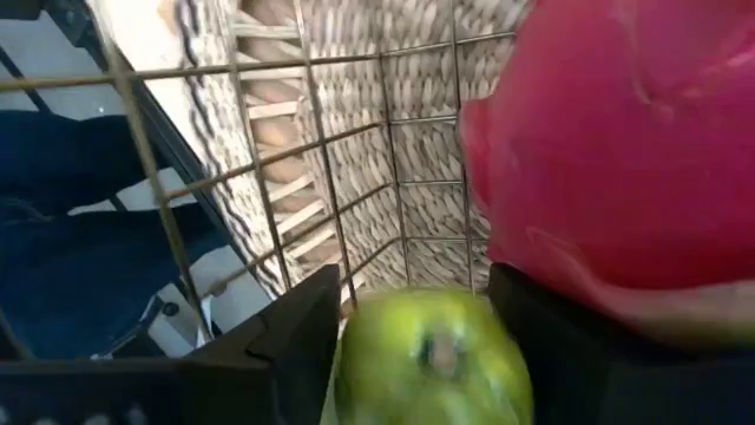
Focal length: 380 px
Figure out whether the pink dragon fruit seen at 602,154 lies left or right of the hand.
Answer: right
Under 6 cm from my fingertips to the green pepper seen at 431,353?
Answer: yes
